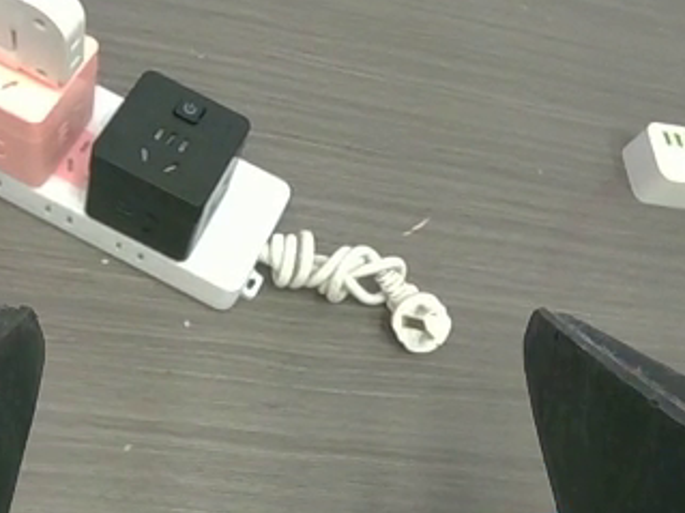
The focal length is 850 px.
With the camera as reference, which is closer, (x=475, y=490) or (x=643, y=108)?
(x=475, y=490)

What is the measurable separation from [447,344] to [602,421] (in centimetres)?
37.6

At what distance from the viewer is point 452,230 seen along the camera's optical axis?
532 millimetres

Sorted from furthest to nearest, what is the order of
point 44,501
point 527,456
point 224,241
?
point 527,456, point 224,241, point 44,501

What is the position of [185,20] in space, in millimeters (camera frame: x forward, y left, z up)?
(545, 103, 155)

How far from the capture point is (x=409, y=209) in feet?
1.738

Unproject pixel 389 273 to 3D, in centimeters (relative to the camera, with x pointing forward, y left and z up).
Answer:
(47.6, -2.6, -0.9)

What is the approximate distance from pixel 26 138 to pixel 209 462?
0.179 meters

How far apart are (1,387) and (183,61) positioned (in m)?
0.425

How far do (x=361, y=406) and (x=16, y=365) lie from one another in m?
0.330

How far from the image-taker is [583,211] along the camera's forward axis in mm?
575

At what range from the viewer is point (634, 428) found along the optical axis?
10.8 cm

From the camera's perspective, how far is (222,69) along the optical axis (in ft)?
1.756

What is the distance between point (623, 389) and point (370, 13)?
1.730ft

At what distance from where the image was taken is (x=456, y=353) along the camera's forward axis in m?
0.491

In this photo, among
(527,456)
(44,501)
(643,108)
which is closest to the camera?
(44,501)

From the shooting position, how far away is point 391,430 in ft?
1.494

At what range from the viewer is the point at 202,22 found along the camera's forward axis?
549 millimetres

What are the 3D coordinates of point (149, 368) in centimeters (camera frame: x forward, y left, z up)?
(42.8, 9.9, -5.7)

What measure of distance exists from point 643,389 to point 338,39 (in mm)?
503

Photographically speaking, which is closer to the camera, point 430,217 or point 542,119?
point 430,217

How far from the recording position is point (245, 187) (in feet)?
1.514
